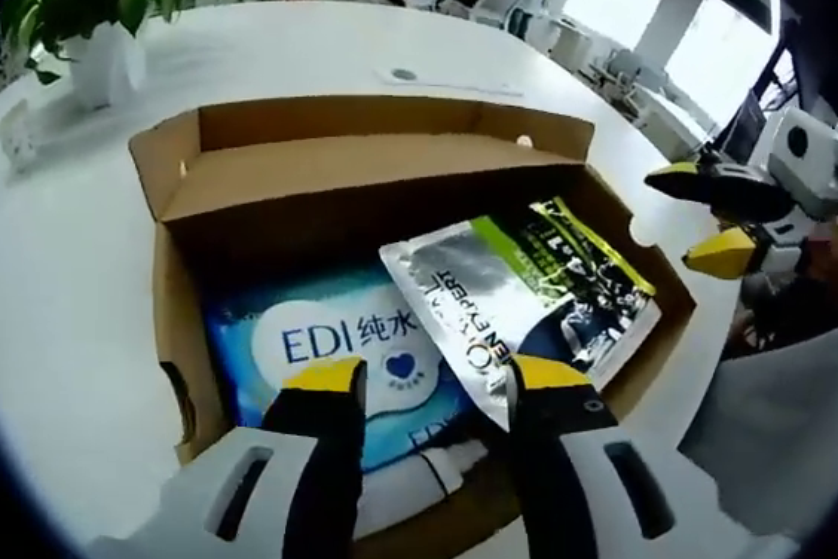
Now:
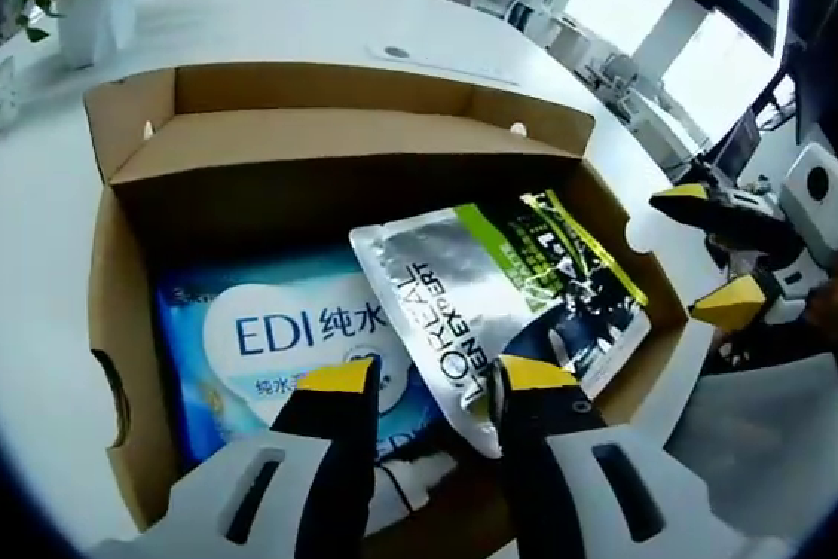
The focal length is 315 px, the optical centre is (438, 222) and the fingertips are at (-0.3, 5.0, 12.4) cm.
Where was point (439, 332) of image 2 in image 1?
[464, 329]
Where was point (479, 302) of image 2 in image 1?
[497, 303]
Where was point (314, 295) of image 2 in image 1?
[351, 306]
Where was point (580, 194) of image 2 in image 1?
[585, 197]
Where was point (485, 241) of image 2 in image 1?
[499, 249]
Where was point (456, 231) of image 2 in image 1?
[474, 241]
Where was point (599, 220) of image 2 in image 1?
[604, 220]
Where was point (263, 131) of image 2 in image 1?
[289, 164]
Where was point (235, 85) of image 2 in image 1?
[256, 121]
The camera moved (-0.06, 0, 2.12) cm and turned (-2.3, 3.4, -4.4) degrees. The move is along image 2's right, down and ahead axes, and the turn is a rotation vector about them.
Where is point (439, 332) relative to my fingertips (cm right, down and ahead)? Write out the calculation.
In image 1: (464, 329)
Lens distortion: small
With the camera's turn undone = (464, 329) rotated by (2.3, -3.4, 4.4) degrees = (437, 316)
Disparity in y = 316 - 332 = -16 px
Pixels from centre = 316 - 222 = 94 px
Depth = (focal length * move down - pixels from centre * move ahead) / disparity = (315 * 0 - 94 * 2.12) / (-16) = (0 - 199.28) / (-16) = -199.28 / (-16) = 12.5 cm
Right of the camera ≈ 0.0 cm
Down from the camera ≈ 4.5 cm
Offset = (right, down, depth) - fingertips = (0.0, 4.5, 12.5) - (-0.3, 5.0, 12.4) = (0.3, -0.5, 0.1) cm
Would closing now pinch that exact spot? yes
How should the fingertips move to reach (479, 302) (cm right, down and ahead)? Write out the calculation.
In image 1: (497, 303)
Lens distortion: small
With the camera's turn undone = (497, 303) rotated by (2.3, -3.4, 4.4) degrees = (472, 293)
Disparity in y = 293 - 302 = -9 px, too small to triangulate
Depth ≈ 14.1 cm
Right of the camera = (x - centre x) * depth / focal length = (479 - 438) * 14.1 / 315 = 1.8 cm
Down from the camera = (y - centre y) * depth / focal length = (302 - 222) * 14.1 / 315 = 3.6 cm
Offset = (right, down, depth) - fingertips = (1.8, 3.6, 14.1) - (-0.3, 5.0, 12.4) = (2.1, -1.4, 1.7) cm
Would closing now pinch that exact spot? no
